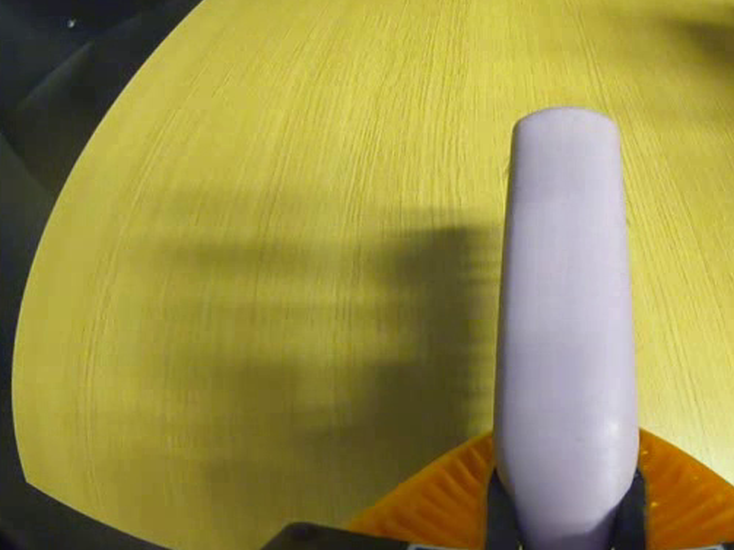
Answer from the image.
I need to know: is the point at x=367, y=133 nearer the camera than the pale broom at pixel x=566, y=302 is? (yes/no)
No.
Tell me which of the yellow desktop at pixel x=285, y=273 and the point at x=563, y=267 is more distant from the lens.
yellow desktop at pixel x=285, y=273
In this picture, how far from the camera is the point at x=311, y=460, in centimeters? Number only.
21.5
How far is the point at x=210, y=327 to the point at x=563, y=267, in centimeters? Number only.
20.8
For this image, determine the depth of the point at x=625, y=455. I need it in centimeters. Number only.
9.1
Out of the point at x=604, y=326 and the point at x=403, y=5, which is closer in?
point at x=604, y=326
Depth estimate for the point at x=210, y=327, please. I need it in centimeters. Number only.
25.8
